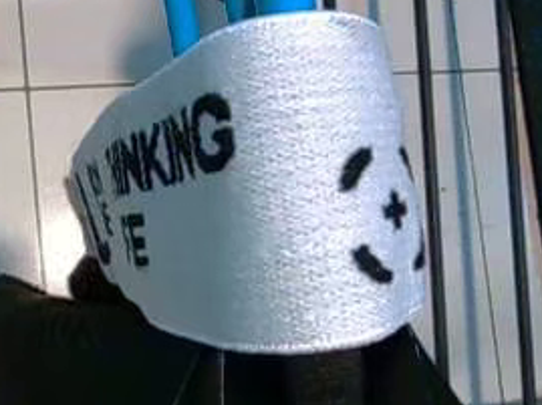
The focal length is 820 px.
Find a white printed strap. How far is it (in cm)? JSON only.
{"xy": [242, 192], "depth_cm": 7.4}
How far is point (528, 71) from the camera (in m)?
1.035
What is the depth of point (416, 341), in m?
0.081
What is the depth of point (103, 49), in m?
0.790
